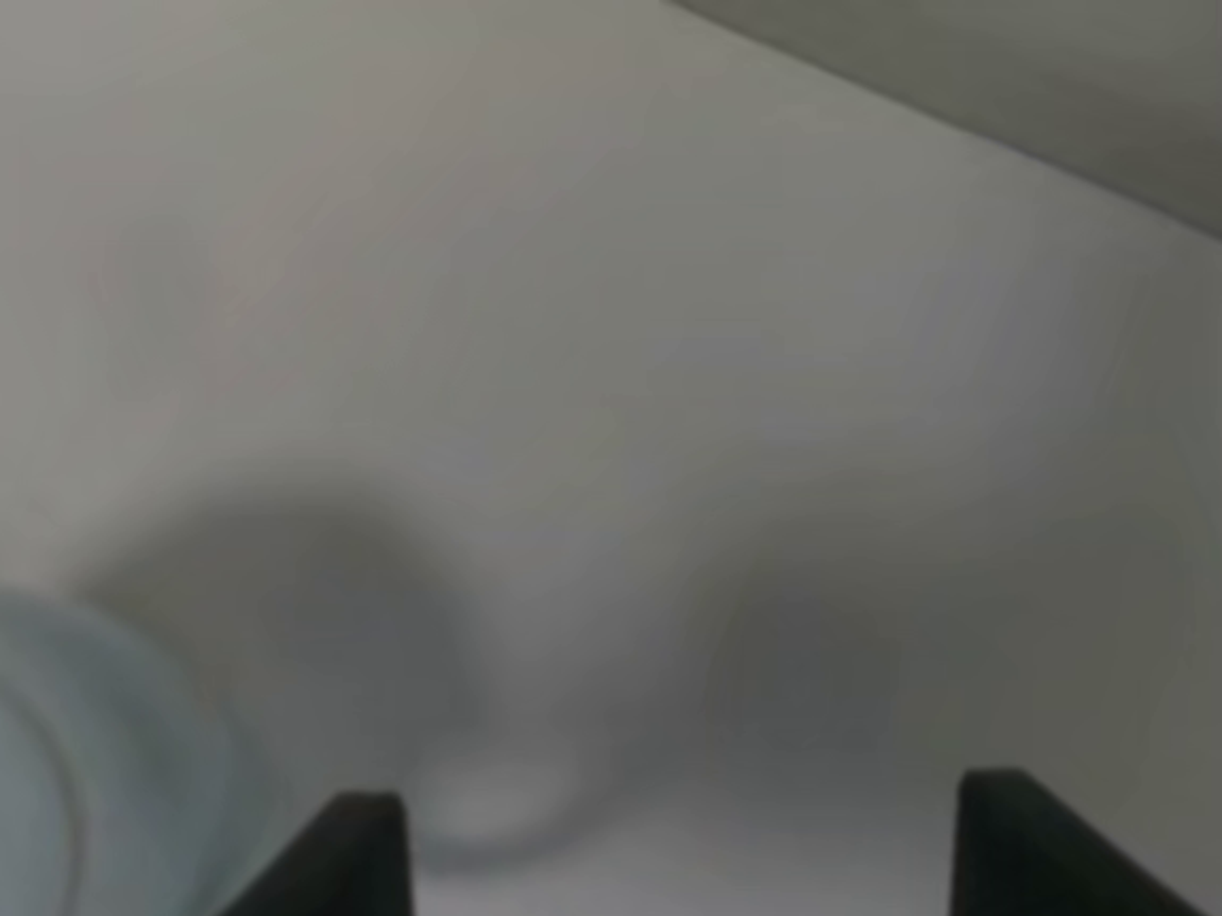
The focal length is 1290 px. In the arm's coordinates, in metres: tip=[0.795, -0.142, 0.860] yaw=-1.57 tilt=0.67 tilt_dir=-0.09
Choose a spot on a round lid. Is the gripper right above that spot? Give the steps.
Round lid: pixel (13, 823)
Spot straight below the gripper: (586, 850)
Error right in the image ≈ -0.087 m
Error up in the image ≈ 0.004 m
Image right, in the arm's axes = (cos(yaw), sin(yaw)) = (cos(-1.57), sin(-1.57)) = (0.001, -1.000)
Image up, in the arm's axes = (-sin(yaw), cos(yaw)) = (1.000, 0.001)
Move = error right × image right + error up × image up = -0.087 × (0.001, -1.000) + 0.004 × (1.000, 0.001) = (0.004, 0.087) m
Target = tip + move = (0.795, -0.142) + (0.004, 0.087) = (0.799, -0.055) m
Length of the move = √(0.004² + 0.087²) = 0.087 m
Lined up (within 0.02 m)? 0.087 ≥ 0.02, so no
